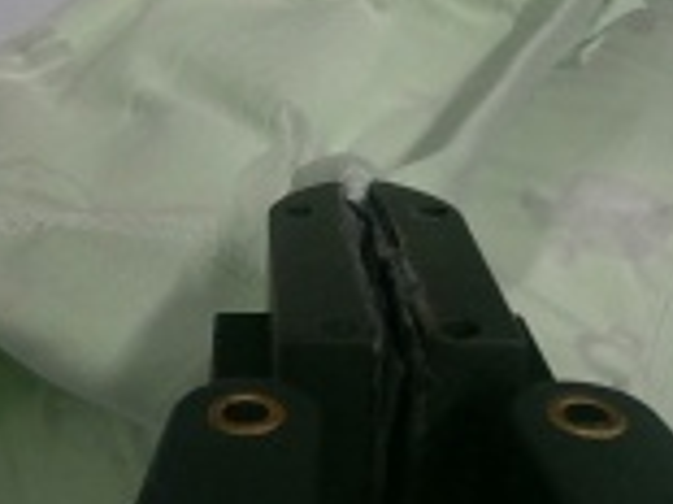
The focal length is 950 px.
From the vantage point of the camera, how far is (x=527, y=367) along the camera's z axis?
0.08 m

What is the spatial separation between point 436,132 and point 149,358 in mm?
80

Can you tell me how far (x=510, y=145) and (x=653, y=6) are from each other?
0.06 m

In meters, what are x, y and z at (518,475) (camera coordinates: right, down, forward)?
(0.013, 0.016, 0.070)

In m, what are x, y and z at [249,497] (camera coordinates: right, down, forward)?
(-0.006, 0.016, 0.062)

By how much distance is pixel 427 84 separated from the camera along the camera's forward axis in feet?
0.56

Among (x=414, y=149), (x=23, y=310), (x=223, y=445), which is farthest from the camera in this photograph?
(x=414, y=149)

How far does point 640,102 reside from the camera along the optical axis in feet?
0.69

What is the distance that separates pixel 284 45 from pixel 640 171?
84mm

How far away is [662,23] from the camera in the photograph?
225 mm

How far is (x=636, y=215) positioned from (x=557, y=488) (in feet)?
0.45

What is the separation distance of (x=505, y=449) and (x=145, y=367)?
0.153 feet

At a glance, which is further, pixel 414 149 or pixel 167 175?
pixel 414 149

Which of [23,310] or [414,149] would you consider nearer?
[23,310]

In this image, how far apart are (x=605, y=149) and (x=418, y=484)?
0.14 metres

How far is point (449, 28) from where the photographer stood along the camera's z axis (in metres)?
0.17

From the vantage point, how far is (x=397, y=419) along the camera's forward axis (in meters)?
0.08

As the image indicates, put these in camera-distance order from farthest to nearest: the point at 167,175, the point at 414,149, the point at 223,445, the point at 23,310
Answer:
the point at 414,149 > the point at 167,175 > the point at 23,310 > the point at 223,445

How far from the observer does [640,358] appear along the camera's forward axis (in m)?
0.17

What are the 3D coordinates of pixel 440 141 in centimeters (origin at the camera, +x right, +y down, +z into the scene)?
(1.8, -1.9, 16.5)

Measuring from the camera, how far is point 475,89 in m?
0.17

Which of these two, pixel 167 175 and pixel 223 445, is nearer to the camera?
pixel 223 445

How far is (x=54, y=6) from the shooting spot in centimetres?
18.7
